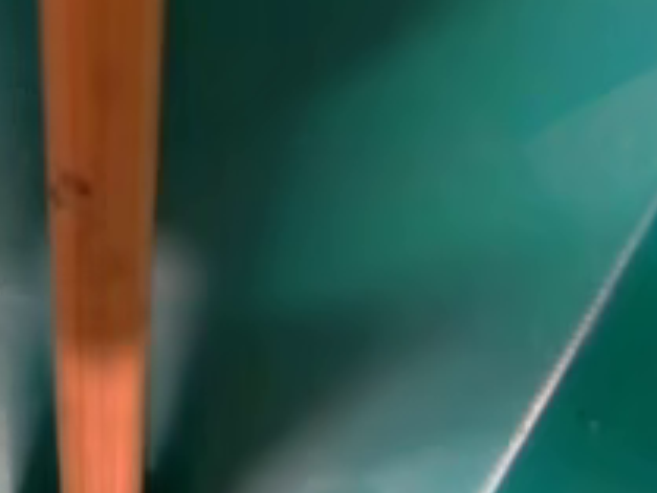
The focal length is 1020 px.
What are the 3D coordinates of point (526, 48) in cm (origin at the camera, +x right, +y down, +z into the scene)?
(1.2, -1.2, 6.7)

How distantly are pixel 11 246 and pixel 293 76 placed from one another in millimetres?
23

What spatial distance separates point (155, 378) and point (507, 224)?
1.13 inches

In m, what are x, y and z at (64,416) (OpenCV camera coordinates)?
(-0.021, 0.013, 0.078)

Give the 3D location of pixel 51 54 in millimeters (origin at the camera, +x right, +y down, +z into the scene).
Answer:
(-17, -12, 59)

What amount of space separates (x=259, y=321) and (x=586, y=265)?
0.95 inches

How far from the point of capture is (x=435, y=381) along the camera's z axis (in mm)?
86

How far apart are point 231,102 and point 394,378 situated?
3.0cm

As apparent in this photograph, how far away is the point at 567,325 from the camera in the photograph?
0.276ft

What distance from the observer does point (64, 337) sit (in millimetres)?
73

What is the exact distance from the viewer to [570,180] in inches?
2.94

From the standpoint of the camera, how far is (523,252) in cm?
7.8

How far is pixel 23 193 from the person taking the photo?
0.07 meters

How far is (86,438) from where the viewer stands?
0.257 feet

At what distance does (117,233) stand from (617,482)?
0.146ft

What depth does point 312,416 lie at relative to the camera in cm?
8.7

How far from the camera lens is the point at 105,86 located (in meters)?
0.06
